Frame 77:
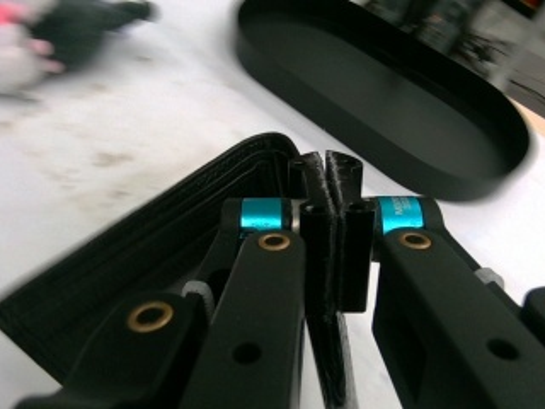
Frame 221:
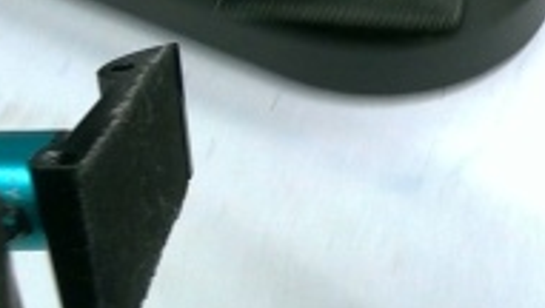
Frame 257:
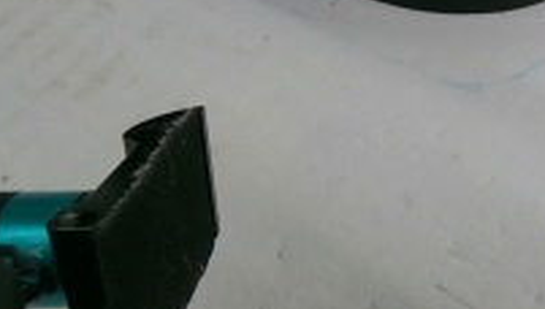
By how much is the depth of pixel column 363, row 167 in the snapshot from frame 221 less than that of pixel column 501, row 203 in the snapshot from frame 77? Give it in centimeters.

7.4cm

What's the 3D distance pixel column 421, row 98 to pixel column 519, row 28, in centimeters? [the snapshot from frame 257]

5.0cm

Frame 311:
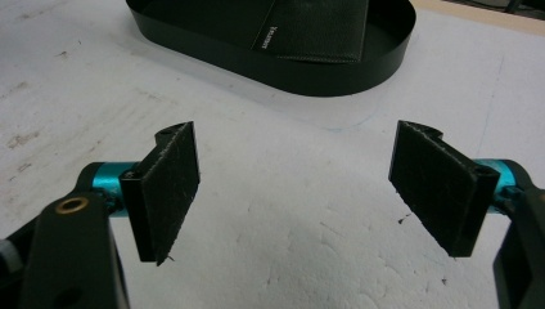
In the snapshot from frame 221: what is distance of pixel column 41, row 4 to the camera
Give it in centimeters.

27.5cm

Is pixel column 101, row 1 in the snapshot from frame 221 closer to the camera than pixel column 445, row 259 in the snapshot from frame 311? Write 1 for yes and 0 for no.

0

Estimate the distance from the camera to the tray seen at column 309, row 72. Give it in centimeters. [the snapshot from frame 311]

20.4cm

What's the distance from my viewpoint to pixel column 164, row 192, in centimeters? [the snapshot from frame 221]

10.3cm

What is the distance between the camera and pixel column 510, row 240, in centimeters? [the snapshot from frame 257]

15.4cm

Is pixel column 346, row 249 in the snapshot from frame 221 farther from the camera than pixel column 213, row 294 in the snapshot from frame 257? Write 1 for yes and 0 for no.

1

